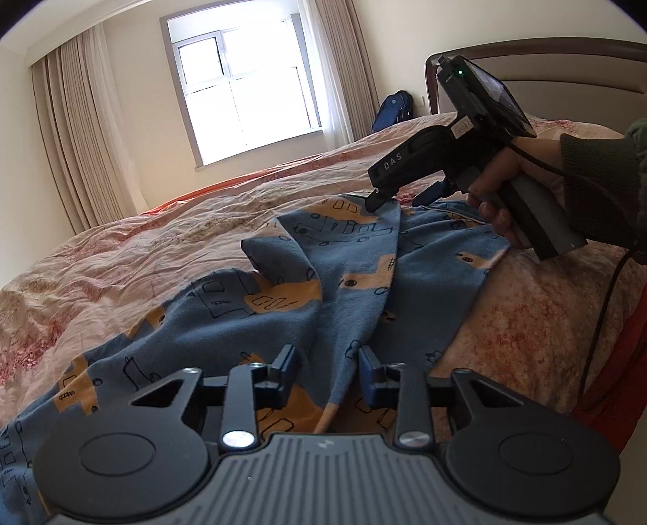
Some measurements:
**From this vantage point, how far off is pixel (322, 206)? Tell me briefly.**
Roughly 0.327 m.

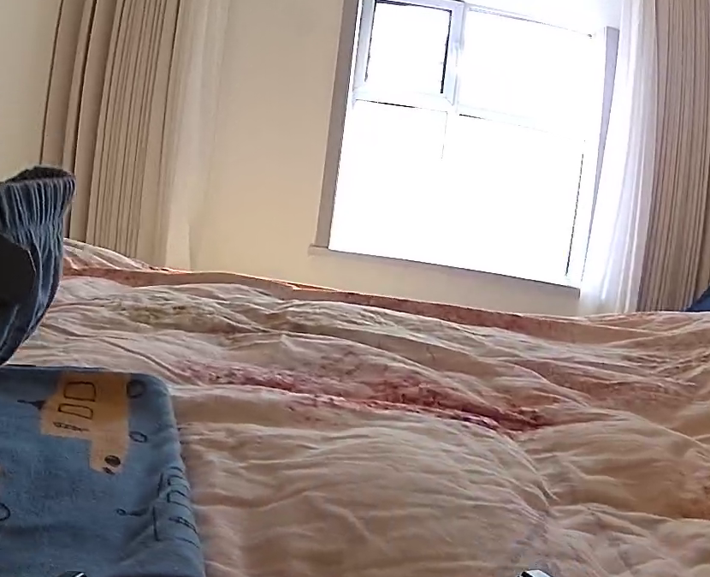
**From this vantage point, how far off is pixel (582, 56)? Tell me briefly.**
Roughly 3.492 m.

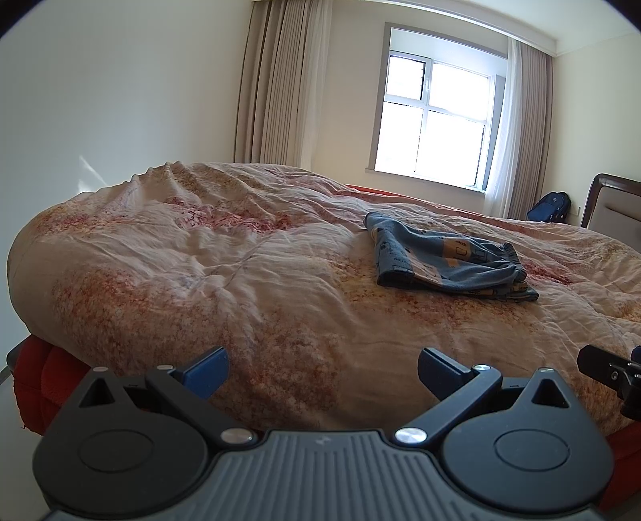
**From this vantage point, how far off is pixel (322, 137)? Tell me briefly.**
Roughly 2.690 m.

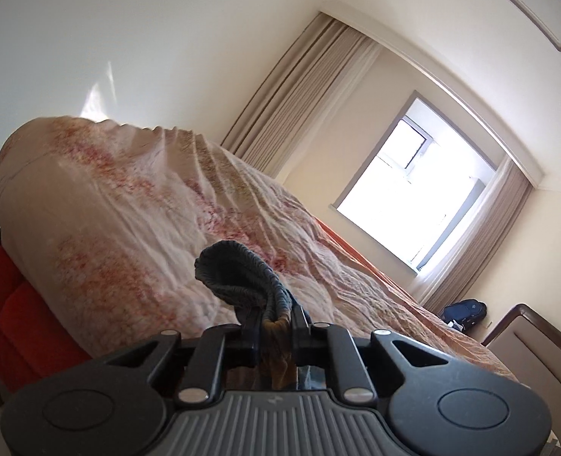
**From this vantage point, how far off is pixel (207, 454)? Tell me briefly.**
Roughly 0.039 m.

